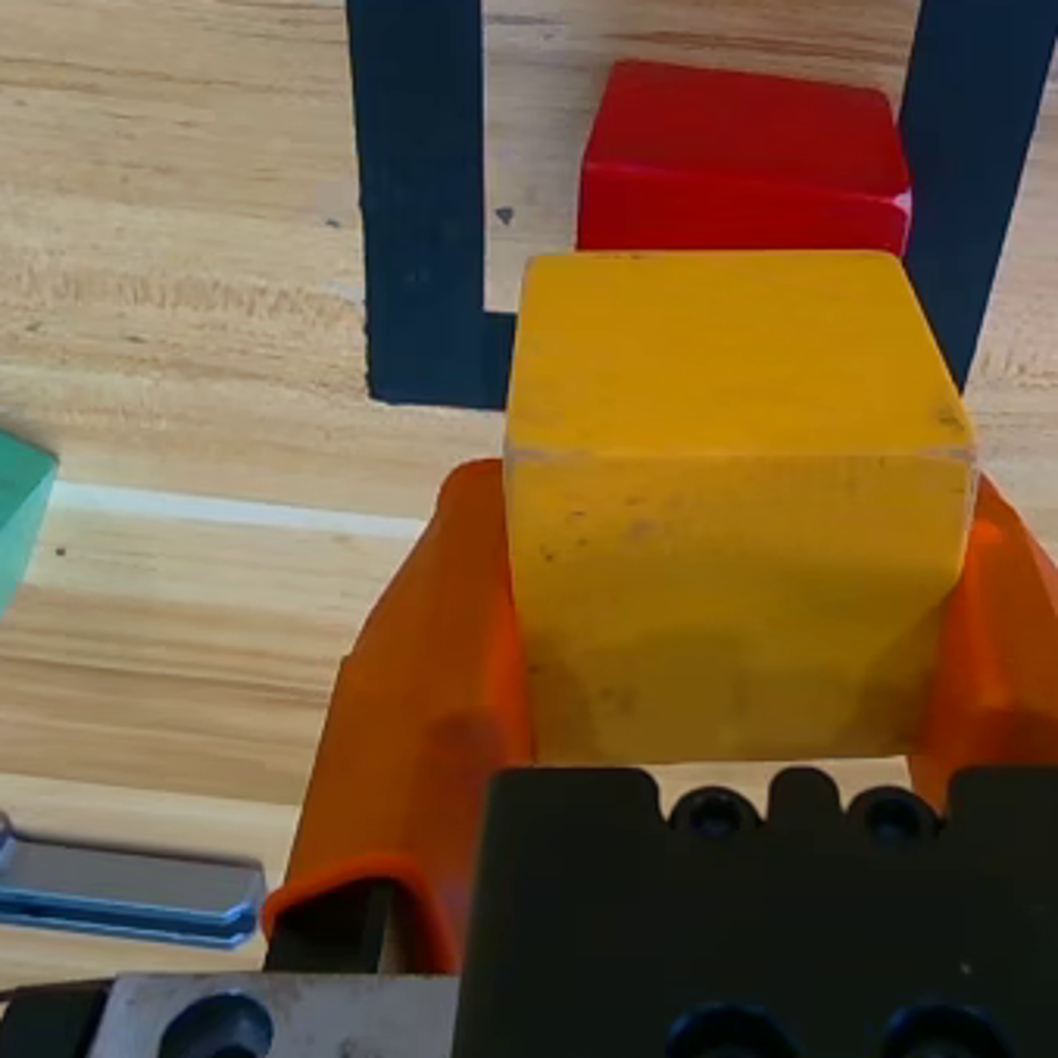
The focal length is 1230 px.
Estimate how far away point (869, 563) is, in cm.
11.7
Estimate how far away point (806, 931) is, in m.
0.07
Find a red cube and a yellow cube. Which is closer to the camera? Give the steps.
Red cube: pixel (741, 157), depth ≈ 15.1 cm
Yellow cube: pixel (734, 485), depth ≈ 11.0 cm
Depths: 11.0 < 15.1
Closer to the camera: yellow cube
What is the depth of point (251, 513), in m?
0.23
